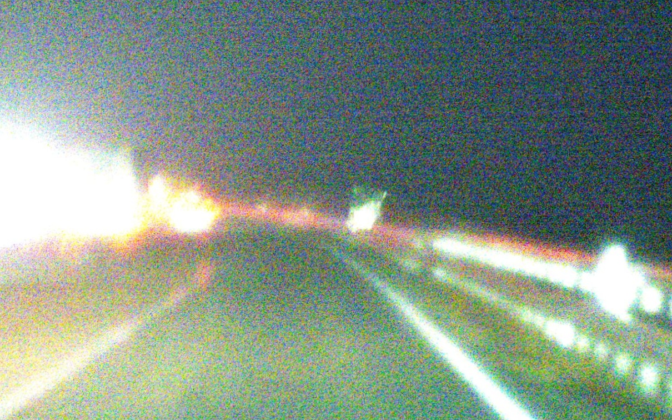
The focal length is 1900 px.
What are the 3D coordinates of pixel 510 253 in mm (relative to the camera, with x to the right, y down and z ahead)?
(2737, 679, 30064)

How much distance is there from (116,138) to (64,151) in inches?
88.1

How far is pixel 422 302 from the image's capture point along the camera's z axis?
1151 inches

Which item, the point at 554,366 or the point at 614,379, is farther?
the point at 554,366

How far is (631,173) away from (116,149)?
62899 mm

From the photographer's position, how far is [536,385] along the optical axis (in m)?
16.8

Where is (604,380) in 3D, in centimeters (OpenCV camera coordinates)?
(244, 154, 1743)

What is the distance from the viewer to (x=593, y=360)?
19.9 metres

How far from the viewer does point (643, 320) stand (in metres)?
16.3

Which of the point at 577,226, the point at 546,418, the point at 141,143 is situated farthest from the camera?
the point at 141,143

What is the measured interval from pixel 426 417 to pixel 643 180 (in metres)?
3.64

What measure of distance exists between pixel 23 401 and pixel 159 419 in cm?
141

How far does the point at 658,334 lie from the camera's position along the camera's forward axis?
53.4 ft

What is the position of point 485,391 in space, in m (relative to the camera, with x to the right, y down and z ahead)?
(1.24, 1.50, 15.82)

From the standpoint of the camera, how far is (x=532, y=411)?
14461 millimetres

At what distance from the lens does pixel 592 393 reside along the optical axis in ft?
55.6

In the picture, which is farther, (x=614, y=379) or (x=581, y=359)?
(x=581, y=359)

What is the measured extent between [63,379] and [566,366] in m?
5.17

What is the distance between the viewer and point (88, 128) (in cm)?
7788

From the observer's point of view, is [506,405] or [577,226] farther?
[577,226]

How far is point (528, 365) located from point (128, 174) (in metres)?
60.3

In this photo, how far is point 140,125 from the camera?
78.1 metres

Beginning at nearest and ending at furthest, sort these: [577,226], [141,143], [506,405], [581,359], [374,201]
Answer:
[506,405] < [577,226] < [581,359] < [374,201] < [141,143]
